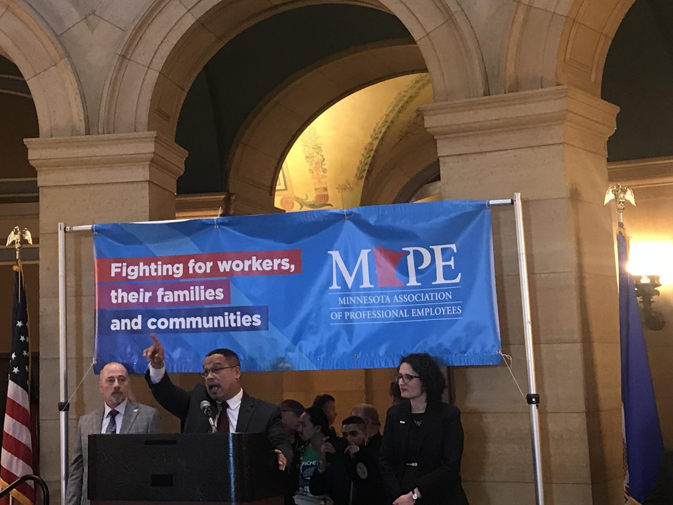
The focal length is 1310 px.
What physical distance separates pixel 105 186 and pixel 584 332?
3333mm

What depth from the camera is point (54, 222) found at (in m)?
9.03

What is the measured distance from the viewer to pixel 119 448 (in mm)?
5879

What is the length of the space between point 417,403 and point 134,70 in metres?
3.29

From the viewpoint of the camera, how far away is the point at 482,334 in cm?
785

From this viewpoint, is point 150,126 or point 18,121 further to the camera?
point 18,121

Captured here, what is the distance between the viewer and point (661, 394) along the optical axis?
448 inches

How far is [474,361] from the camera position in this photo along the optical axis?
25.7 ft

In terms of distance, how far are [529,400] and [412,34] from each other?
2.58 meters

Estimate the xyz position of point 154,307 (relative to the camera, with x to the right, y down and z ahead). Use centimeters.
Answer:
(-117, 36, 845)

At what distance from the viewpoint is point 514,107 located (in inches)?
321

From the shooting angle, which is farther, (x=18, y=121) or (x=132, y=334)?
(x=18, y=121)

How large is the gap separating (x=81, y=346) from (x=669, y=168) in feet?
17.5

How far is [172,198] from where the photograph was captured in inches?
368

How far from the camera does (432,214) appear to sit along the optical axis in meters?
7.94

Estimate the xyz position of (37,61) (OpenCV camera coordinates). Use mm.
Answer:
(-2134, -1358, 9144)

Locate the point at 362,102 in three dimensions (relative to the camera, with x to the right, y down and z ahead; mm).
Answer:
(289, -1716, 15021)

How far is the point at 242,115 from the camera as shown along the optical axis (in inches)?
463

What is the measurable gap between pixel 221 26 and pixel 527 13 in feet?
7.62

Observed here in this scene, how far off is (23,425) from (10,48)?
8.78 feet
